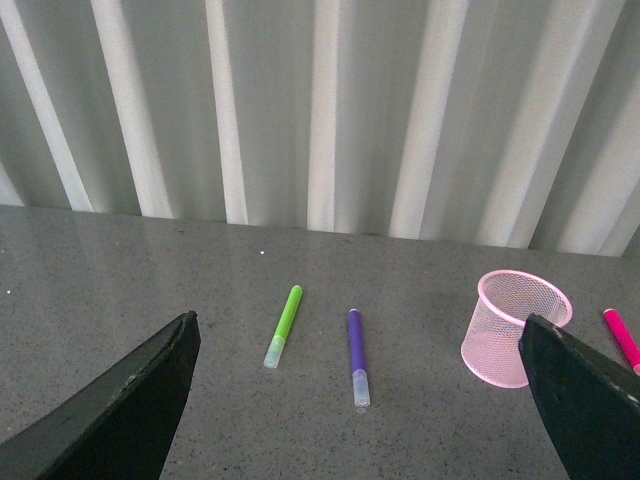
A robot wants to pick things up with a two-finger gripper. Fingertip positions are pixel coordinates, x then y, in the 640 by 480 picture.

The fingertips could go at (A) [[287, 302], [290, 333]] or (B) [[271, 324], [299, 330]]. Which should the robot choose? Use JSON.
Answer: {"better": "B", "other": "too_narrow"}

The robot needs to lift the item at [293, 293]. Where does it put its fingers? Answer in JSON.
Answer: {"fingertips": [[272, 323], [300, 327]]}

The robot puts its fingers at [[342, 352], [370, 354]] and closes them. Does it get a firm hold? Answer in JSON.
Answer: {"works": true}

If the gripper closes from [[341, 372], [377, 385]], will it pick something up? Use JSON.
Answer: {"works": true}

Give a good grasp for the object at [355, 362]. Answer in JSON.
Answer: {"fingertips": [[341, 354], [373, 355]]}

